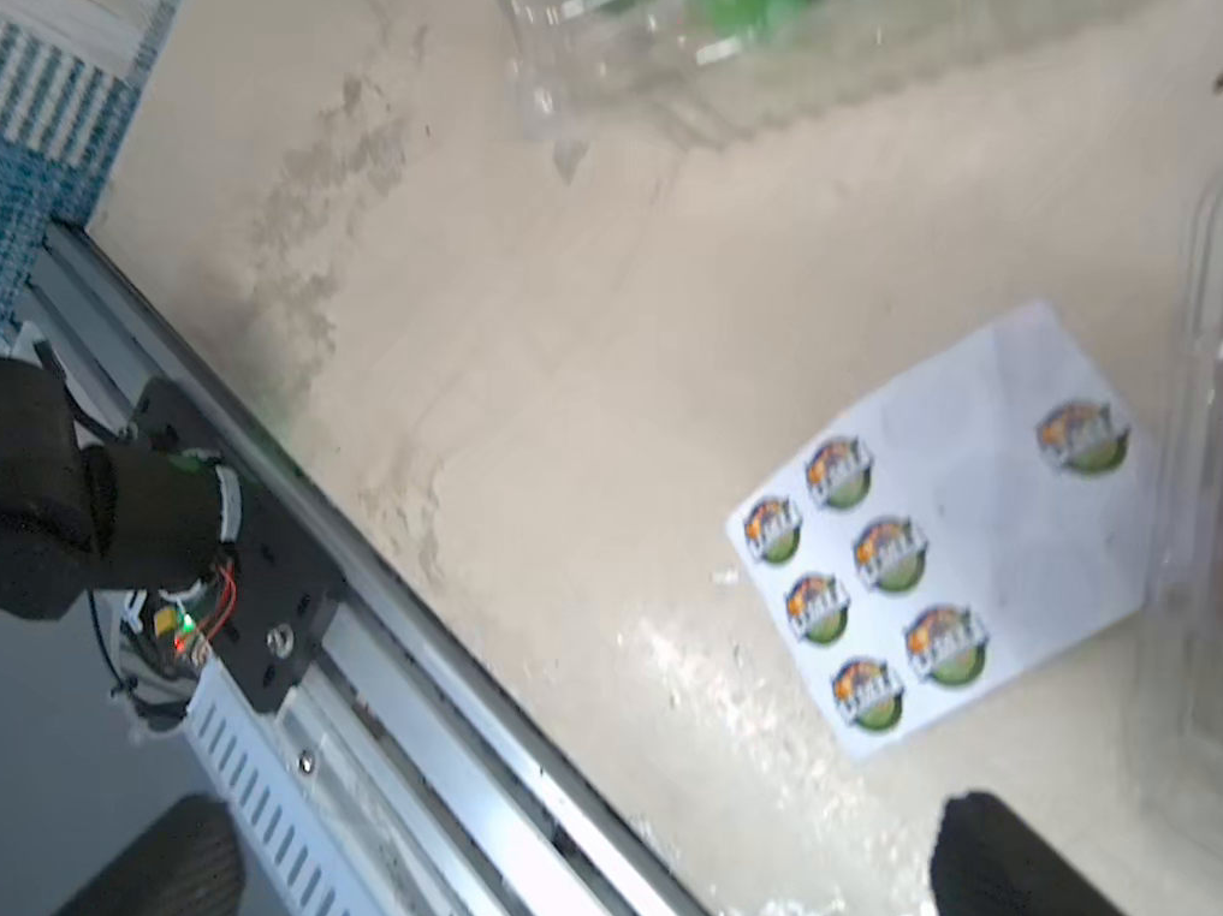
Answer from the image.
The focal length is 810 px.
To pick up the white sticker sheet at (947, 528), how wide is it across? ~111 mm
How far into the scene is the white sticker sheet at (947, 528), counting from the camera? ~231 mm
